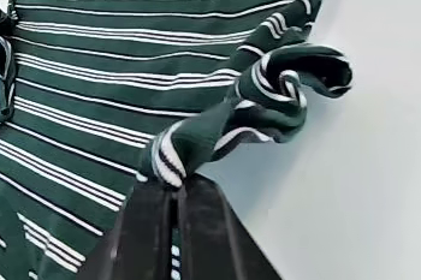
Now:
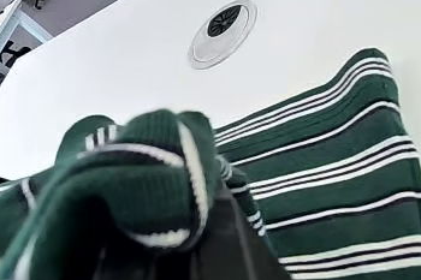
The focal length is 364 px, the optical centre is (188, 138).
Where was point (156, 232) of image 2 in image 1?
moved
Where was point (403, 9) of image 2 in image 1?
out of view
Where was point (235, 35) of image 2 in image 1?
out of view
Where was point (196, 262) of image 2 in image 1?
on the gripper
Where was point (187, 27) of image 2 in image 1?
out of view
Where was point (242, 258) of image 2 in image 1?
on the gripper
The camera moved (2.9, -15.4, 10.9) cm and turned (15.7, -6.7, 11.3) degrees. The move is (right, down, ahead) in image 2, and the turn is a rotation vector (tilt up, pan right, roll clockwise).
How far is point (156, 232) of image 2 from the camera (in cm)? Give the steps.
Same point in image 1: it moved, so can't triangulate
Depth ~ 6.2 cm
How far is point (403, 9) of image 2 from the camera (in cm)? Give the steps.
Same point in image 1: out of view, so can't triangulate
Depth ~ 22.8 cm
